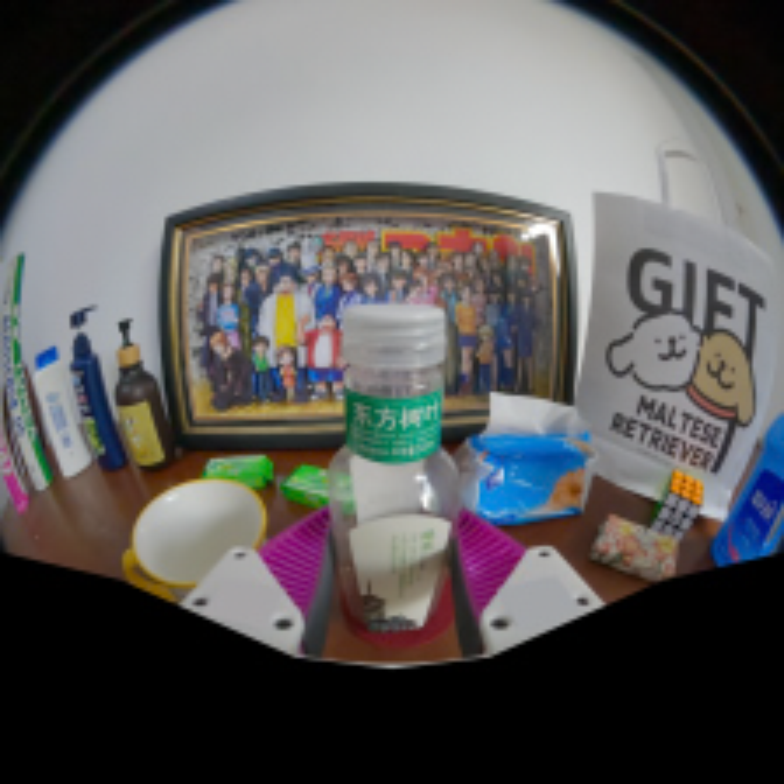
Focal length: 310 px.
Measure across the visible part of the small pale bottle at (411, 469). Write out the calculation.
Physical span ≈ 4.9 cm
Opposite edges: (330, 469), (456, 469)
Apparent span = 456 - 330 = 126 px
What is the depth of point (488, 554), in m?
0.098
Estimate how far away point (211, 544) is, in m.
0.173
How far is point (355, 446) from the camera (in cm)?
10.9
